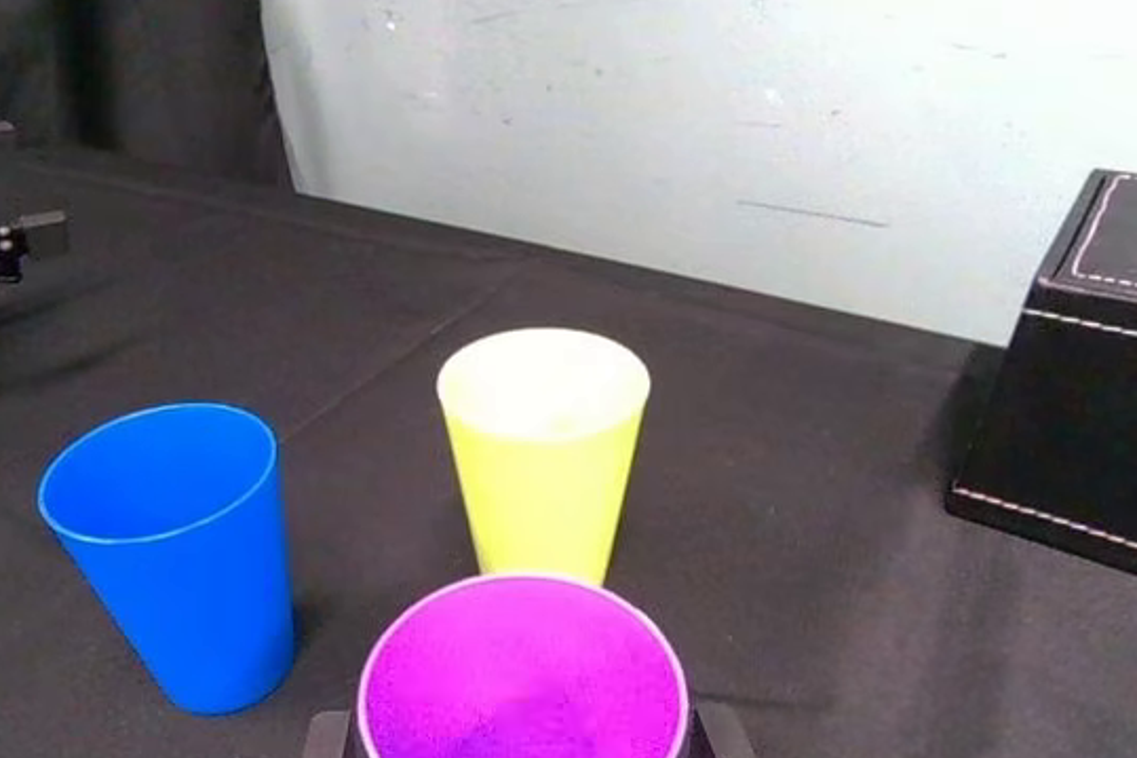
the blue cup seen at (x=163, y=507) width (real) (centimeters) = 6
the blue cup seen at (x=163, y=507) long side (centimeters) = 9
